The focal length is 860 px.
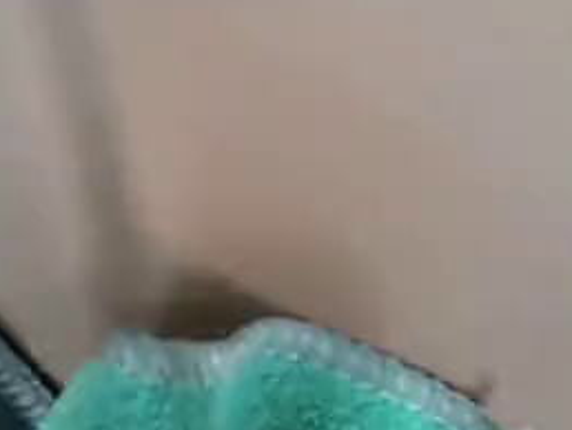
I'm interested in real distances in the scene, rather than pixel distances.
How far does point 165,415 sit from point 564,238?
0.178 ft

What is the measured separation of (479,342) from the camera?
0.117m

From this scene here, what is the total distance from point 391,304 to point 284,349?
0.015 meters

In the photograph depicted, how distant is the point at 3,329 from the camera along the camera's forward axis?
0.403 ft

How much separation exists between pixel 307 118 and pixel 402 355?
3.6cm

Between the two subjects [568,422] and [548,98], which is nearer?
[548,98]

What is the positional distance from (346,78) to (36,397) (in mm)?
64

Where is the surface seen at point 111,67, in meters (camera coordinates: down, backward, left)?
(-0.017, -0.103, 0.021)

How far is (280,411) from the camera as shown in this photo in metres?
0.114

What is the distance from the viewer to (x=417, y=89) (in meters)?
0.102

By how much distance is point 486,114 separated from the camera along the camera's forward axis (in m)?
0.103

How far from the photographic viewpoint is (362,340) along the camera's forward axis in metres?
0.117

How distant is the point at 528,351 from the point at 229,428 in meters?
0.041

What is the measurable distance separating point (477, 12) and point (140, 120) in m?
0.040

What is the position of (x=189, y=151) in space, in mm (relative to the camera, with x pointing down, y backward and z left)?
(-8, -108, 12)

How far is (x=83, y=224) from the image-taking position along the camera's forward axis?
0.373 ft

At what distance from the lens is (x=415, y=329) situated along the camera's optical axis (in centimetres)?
11.7

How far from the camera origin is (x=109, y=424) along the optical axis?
0.109 meters

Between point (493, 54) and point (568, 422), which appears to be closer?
point (493, 54)

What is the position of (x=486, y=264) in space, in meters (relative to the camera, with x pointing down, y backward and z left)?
(0.007, -0.111, -0.025)
